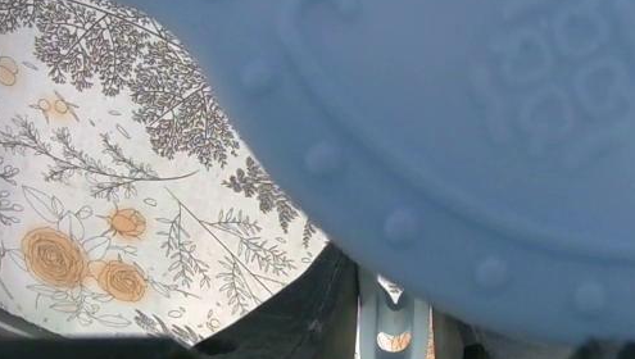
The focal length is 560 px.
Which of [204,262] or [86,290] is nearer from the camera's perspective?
[204,262]

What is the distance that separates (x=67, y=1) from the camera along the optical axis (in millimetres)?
272

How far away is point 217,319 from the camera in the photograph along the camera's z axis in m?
0.33

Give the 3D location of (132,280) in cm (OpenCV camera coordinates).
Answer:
(-10.2, 5.6, 32.9)

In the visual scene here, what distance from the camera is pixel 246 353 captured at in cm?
7.2

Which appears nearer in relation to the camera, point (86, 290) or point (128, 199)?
point (128, 199)

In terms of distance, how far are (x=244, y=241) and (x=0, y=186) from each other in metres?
0.14

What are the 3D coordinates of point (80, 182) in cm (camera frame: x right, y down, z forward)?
(-12.3, 0.2, 31.1)

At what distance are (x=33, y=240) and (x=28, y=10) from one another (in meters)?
0.13

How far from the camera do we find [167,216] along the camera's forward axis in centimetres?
30.6

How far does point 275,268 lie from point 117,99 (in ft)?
0.38

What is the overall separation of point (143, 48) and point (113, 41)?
0.048 ft

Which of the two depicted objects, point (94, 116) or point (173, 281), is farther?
point (173, 281)

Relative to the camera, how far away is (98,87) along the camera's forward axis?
0.28m

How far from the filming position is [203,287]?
0.32m

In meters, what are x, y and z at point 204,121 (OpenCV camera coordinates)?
(-0.053, -0.028, 0.278)

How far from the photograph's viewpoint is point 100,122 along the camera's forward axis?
29.3 centimetres

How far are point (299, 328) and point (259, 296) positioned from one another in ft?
0.77

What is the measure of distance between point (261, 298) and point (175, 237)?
0.06 m

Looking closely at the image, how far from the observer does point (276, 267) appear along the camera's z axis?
30.1 centimetres

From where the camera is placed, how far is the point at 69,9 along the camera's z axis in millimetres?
273
